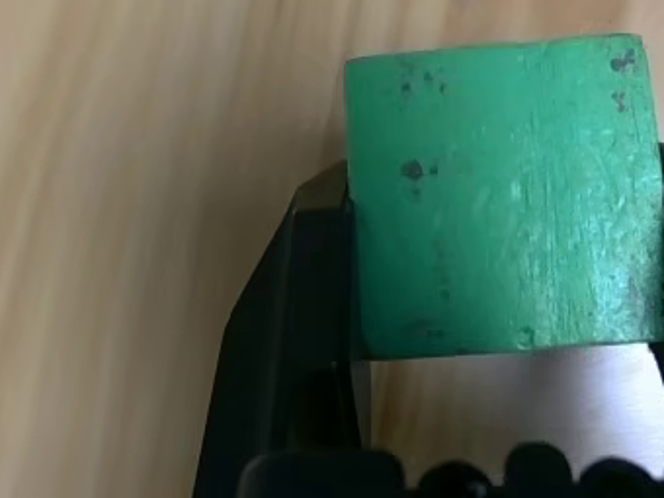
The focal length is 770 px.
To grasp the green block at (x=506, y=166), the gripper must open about 4.0 cm.
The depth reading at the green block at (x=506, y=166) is 10.1 cm.
